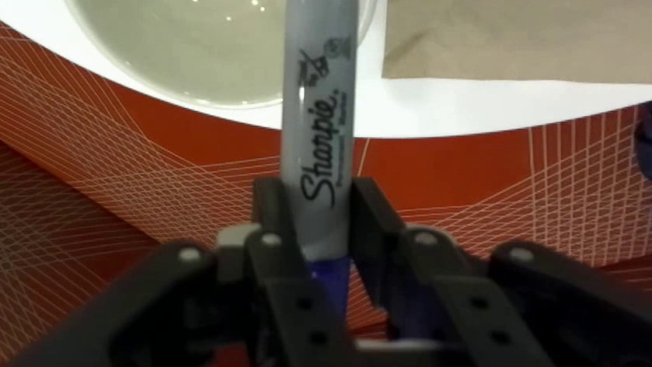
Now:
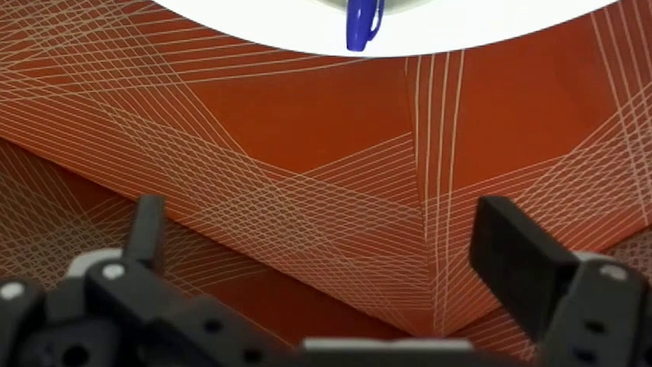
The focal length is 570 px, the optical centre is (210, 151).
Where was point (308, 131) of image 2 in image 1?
[212, 127]
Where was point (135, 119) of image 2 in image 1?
[25, 74]
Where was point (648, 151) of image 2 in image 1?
[551, 219]
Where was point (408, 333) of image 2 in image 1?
hidden
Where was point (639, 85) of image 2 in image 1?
[557, 157]
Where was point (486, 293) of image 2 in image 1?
[369, 309]
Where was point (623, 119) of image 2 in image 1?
[534, 184]
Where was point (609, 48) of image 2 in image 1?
hidden
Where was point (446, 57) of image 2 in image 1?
hidden
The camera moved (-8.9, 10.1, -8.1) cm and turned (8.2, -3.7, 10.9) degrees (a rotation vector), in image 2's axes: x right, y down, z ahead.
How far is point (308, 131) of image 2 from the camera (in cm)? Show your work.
Same point in image 1: (212, 127)
Lens distortion: small
With the camera's turn undone = (212, 127) rotated by (-8.2, 3.7, -10.9) degrees = (252, 205)
Shift in y = 205 − 131 = 74 px
Pixels from centre = 205 − 151 = 54 px
Depth = (focal length × move down − pixels from centre × move ahead) ÷ shift = (570 × 10.1 − 54 × (-8.1)) ÷ 74 = (5757 − (-437.4)) ÷ 74 = 6194.4 ÷ 74 = 83.7 cm
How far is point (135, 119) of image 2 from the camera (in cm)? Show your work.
Same point in image 1: (25, 74)
Lens distortion: small
With the camera's turn undone = (25, 74) rotated by (-8.2, 3.7, -10.9) degrees = (62, 188)
Shift in x = 62 − 135 = -73 px
Pixels from centre = 62 − 210 = -148 px
Depth = (focal length × move right − pixels from centre × move ahead) ÷ shift = (570 × (-8.9) − (-148) × (-8.1)) ÷ (-73) = (-5073 − 1198.8) ÷ (-73) = -6271.8 ÷ (-73) = 85.9 cm
